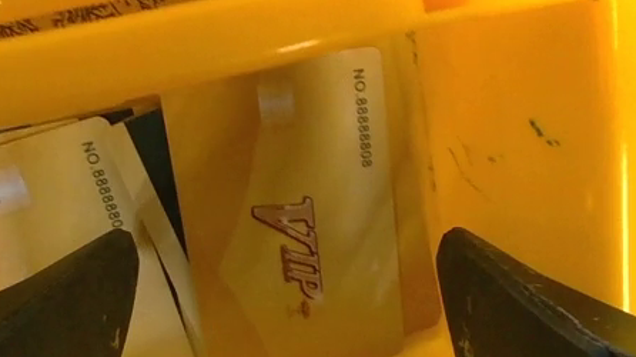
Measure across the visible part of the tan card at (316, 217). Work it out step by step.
Real span ≈ 5.3 cm
Endpoints: (187, 239), (392, 205)
Span in the image = sqrt((392 - 187)^2 + (239 - 205)^2) = 208 px
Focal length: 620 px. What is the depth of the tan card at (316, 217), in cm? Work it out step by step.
Depth = focal length * real span / span in the image = 620 * 5.3 / 208 = 15.8 cm
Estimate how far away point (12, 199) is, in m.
0.14
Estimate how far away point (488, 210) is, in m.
0.14
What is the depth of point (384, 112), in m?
0.15
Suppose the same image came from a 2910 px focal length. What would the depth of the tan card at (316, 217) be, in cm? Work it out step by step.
Depth = focal length * real span / span in the image = 2910 * 5.3 / 208 = 74.1 cm
